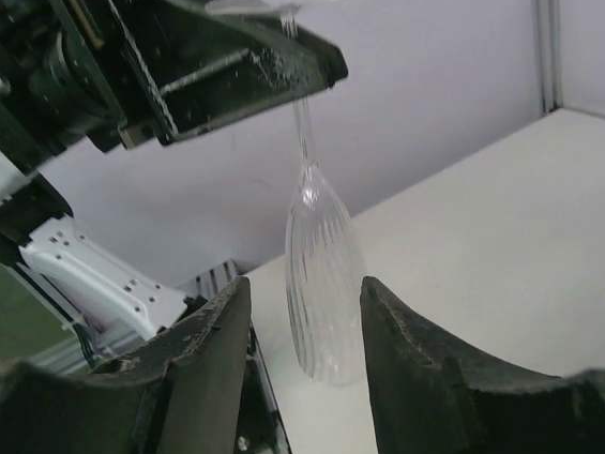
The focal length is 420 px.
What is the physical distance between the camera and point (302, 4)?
66.0cm

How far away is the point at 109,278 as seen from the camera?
46.4cm

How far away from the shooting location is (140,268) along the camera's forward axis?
30.88 inches

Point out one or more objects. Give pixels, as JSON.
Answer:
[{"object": "bowl", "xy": [323, 302]}]

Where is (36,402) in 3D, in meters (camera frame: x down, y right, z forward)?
(0.015, -0.023, 0.036)

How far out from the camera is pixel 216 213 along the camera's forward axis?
77.7 centimetres

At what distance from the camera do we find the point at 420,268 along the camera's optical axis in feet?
2.003

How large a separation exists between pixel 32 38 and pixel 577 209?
651 millimetres

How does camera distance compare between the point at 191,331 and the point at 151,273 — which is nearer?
the point at 191,331

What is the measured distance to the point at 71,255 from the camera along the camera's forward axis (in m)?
0.461

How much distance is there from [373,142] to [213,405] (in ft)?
2.486

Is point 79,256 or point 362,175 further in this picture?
point 362,175

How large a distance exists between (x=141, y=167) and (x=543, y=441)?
0.736 meters

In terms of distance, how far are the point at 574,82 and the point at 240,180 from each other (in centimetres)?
66.5

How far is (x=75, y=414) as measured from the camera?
0.137 feet

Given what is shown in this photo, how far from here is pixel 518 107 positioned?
854mm

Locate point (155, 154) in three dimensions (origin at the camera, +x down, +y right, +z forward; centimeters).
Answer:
(-12.0, -24.3, 70.0)

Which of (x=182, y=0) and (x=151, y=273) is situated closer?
(x=182, y=0)
